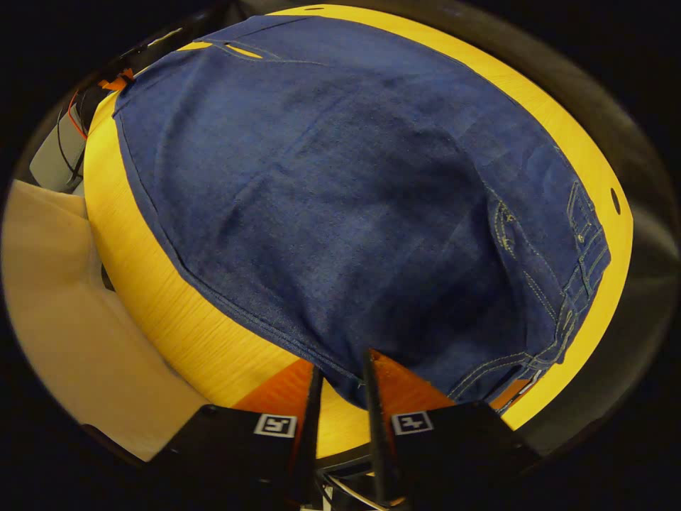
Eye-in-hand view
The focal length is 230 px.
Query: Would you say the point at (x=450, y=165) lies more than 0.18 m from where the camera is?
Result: no
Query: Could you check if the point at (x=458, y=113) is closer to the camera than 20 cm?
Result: yes
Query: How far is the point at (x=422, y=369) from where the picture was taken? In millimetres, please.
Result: 119
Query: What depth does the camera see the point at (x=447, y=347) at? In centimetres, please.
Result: 12
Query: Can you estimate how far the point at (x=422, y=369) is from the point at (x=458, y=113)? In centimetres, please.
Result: 20
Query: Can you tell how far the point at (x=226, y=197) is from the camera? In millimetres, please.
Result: 117
